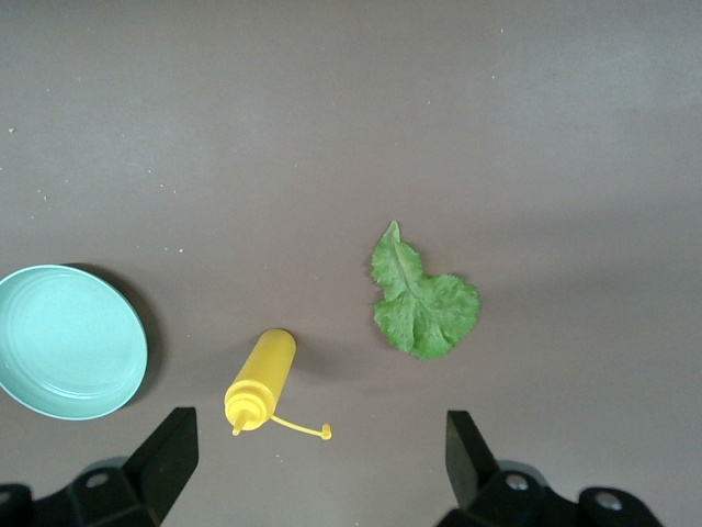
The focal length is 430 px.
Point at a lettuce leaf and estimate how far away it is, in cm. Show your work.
Location: (422, 298)
Edge pixels: (371, 264), (461, 339)
Apparent size = sqrt((461 - 371)^2 + (339 - 264)^2) = 117 px
Real size: about 14.4 cm
Distance = focal length * real size / apparent size = 430 * 14.4 / 117 = 52.9 cm
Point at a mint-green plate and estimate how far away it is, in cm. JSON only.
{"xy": [67, 340], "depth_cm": 52.1}
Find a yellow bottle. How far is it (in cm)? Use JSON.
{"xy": [257, 380], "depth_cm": 39.6}
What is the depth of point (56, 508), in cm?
10.0
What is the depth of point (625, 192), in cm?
48.1
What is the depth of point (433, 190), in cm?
48.2
